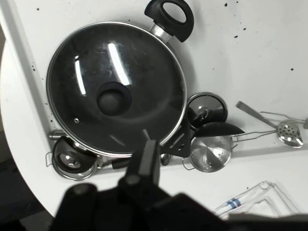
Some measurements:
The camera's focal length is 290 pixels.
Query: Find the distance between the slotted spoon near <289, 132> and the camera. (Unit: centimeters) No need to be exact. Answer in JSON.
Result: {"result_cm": 57}
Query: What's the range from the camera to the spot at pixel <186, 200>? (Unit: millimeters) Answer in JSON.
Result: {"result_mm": 94}
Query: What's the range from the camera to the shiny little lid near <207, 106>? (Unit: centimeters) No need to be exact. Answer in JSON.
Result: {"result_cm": 60}
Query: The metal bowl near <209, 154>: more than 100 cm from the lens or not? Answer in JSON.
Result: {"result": false}
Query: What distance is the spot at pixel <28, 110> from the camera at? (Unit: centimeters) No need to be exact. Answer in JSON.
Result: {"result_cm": 67}
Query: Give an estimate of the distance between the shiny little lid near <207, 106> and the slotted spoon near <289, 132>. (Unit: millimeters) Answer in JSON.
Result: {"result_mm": 179}
